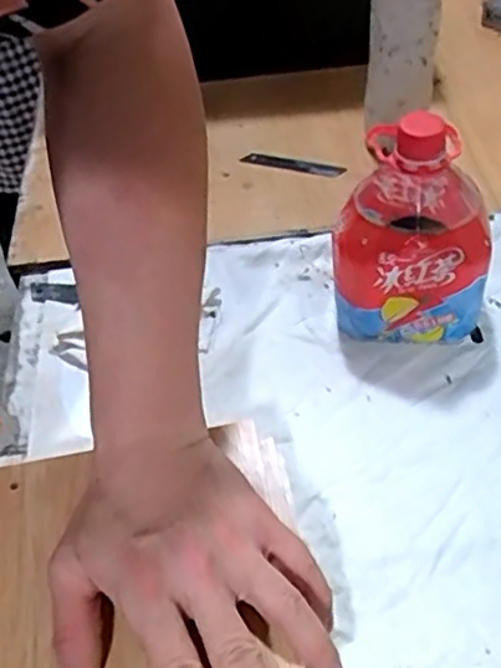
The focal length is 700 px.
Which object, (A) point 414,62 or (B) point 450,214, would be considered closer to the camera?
(B) point 450,214

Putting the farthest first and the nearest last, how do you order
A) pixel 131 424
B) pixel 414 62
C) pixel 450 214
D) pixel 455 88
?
pixel 455 88, pixel 414 62, pixel 450 214, pixel 131 424

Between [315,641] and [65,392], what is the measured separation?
27.9 centimetres

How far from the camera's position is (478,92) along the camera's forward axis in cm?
71.9

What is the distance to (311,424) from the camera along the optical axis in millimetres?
478

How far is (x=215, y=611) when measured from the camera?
1.020ft

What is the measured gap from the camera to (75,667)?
0.32m

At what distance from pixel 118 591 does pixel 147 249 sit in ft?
0.53

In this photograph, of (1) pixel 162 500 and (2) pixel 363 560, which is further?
(2) pixel 363 560

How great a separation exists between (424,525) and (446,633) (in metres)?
0.07

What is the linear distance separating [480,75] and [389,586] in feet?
1.85

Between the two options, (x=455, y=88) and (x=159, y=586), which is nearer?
(x=159, y=586)

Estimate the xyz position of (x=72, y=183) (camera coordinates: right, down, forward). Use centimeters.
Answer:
(-8.6, -7.3, 35.5)

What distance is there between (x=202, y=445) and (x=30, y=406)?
0.622 ft

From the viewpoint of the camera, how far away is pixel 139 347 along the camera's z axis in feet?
1.17

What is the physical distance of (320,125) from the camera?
2.357 ft

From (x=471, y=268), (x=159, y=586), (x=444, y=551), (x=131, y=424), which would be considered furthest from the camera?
(x=471, y=268)

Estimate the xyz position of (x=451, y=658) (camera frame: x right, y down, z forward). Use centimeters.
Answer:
(10.9, 17.6, 36.6)

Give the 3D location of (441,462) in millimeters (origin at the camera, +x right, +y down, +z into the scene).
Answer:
(123, 82, 443)

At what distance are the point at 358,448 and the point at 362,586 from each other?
96 millimetres

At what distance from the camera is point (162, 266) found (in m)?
0.36

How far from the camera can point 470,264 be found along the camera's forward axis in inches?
17.91

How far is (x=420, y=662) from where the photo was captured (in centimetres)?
36.6
